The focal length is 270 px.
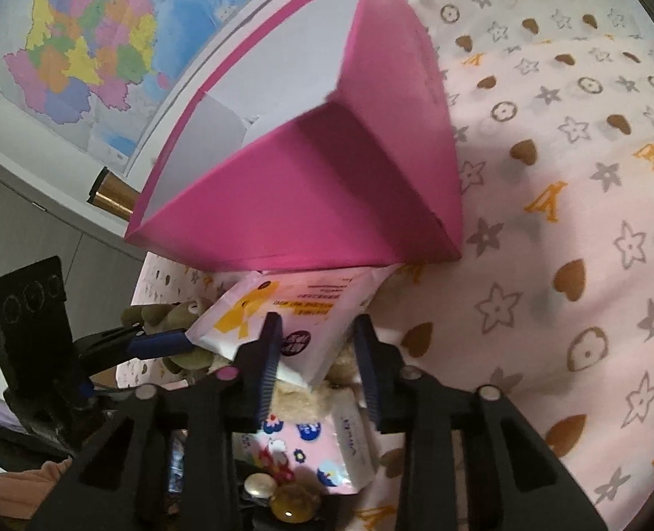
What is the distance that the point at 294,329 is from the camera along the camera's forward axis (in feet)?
0.429

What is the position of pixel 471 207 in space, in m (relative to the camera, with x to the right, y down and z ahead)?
(0.078, -0.030, 0.130)

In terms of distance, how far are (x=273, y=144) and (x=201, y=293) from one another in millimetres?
264

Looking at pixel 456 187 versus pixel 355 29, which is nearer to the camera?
pixel 355 29

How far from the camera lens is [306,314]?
138mm

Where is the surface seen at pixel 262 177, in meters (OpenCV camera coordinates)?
(-0.021, -0.028, 0.083)

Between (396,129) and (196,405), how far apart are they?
0.095 m

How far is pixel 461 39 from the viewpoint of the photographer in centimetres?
16.3

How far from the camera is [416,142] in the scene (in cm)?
8.2

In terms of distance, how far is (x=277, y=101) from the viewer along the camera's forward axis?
1.041 feet

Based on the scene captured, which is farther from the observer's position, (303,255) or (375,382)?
(303,255)

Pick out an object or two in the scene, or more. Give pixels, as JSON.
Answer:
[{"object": "pink star-and-heart patterned cloth", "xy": [571, 240]}]

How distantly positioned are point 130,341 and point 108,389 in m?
0.070

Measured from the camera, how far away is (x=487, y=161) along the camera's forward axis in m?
0.131

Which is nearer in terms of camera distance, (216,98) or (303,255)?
(303,255)

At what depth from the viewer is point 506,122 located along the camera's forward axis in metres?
0.127

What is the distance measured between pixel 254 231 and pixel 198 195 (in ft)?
0.124

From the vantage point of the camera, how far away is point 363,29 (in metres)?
0.059
